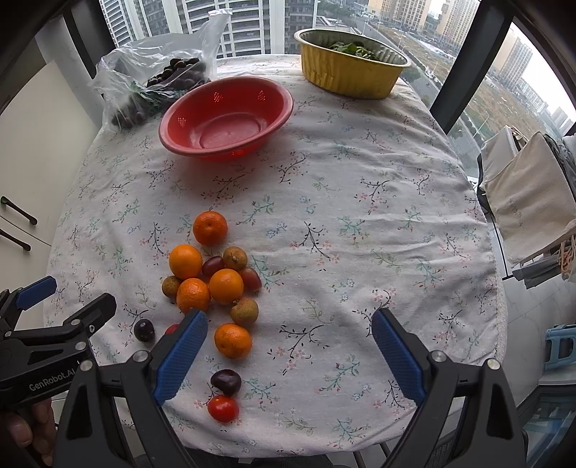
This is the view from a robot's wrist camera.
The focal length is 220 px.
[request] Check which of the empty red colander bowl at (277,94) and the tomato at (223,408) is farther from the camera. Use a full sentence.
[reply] The empty red colander bowl is the more distant one.
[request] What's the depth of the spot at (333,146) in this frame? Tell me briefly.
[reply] I'd say 298 mm.
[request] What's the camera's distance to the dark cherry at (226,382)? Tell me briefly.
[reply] 182 mm from the camera.
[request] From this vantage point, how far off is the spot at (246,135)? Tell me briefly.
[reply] Close to 305 mm.
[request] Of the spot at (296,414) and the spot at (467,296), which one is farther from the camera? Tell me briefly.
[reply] The spot at (467,296), it's more distant.
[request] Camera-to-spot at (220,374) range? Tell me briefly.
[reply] 188 mm from the camera.
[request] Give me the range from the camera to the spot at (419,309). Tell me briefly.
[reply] It's roughly 224 mm from the lens.
